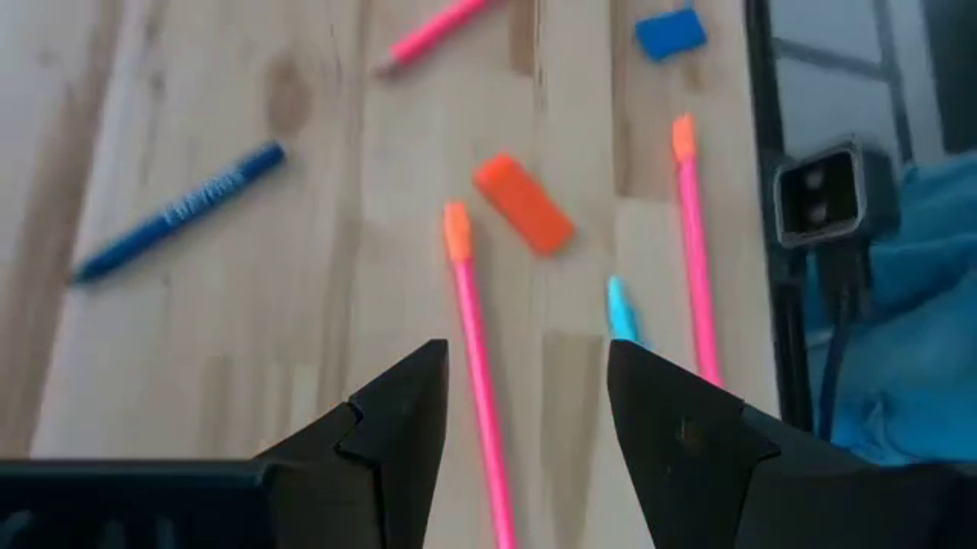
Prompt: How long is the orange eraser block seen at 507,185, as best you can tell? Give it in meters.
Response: Approximately 0.051 meters.

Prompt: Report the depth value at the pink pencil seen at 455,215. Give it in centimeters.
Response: The camera is 21.7 centimeters from the pink pencil seen at 455,215.

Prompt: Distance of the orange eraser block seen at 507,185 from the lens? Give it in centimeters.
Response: It's 22.7 centimeters away.

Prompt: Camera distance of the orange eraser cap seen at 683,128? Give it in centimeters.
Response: 26.9 centimeters from the camera.

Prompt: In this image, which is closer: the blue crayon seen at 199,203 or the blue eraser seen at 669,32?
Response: The blue crayon is closer.

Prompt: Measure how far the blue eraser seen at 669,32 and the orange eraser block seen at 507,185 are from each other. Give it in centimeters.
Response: Looks like 14.0 centimeters.

